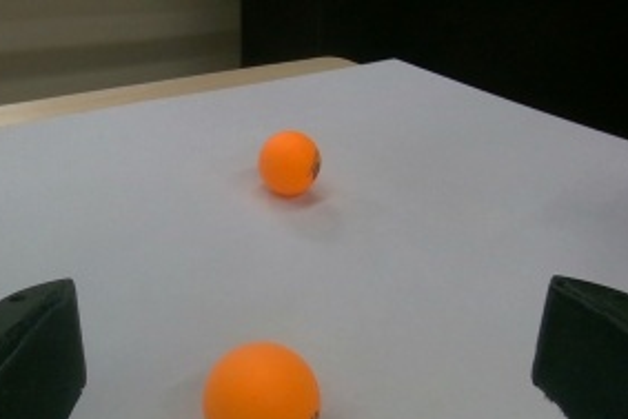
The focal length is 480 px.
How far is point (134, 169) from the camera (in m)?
0.328
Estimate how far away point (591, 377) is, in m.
0.070
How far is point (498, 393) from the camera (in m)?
0.204
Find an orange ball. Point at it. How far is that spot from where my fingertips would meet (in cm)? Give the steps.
Where the fingertips would meet: pixel (300, 298), depth ≈ 11.4 cm
Orange ball: pixel (260, 389), depth ≈ 15.0 cm
Ahead = object depth − fingertip depth = 15.0 − 11.4 = 3.6 cm
Right of the fingertips ≈ -0.9 cm
Down from the fingertips ≈ 3.1 cm
Straight-line distance = √(ahead² + right² + down²) = √(3.6² + (-0.9)² + 3.1²) = 4.8 cm
